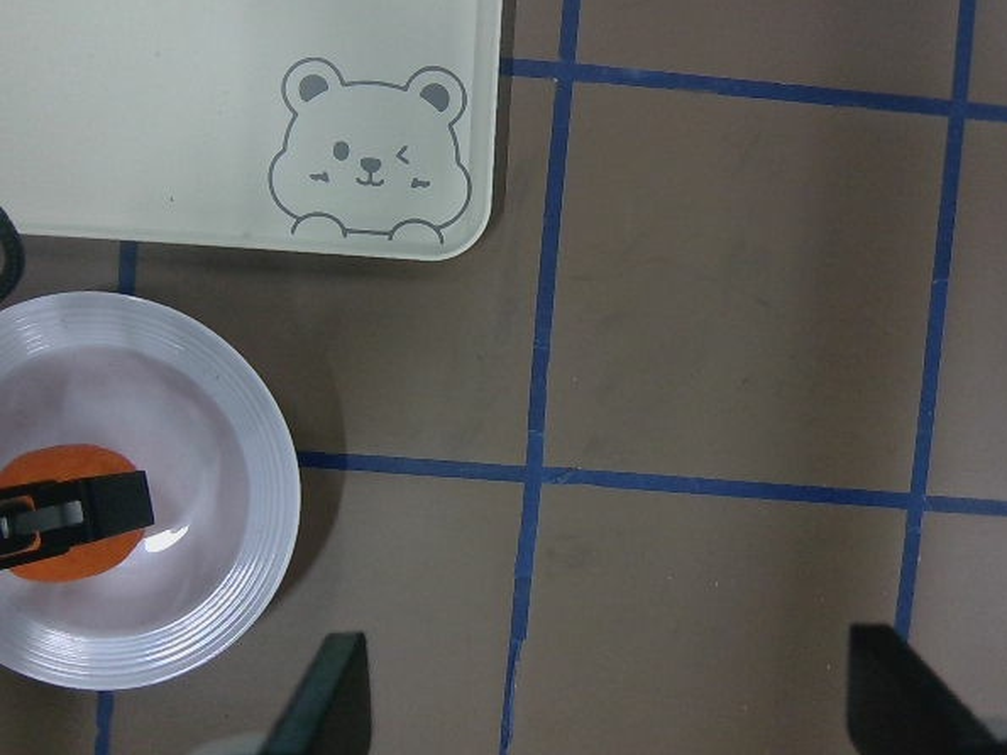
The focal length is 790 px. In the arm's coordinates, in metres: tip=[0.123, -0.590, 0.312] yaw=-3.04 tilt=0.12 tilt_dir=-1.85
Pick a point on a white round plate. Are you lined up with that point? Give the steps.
White round plate: pixel (114, 371)
Spot straight below the gripper: (544, 457)
Gap right in the image ≈ -0.240 m
Gap up in the image ≈ 0.057 m
Image right, in the arm's axes = (cos(yaw), sin(yaw)) = (cos(-3.04), sin(-3.04)) = (-0.995, -0.101)
Image up, in the arm's axes = (-sin(yaw), cos(yaw)) = (0.101, -0.995)
Move = gap right · image right + gap up · image up = -0.240 · (-0.995, -0.101) + 0.057 · (0.101, -0.995) = (0.245, -0.032) m
Goal = tip + move = (0.123, -0.590) + (0.245, -0.032) = (0.368, -0.622) m
Length of the move = √(0.245² + (-0.032)²) = 0.247 m
Lined up (within 0.02 m)? 0.247 ≥ 0.02, so no
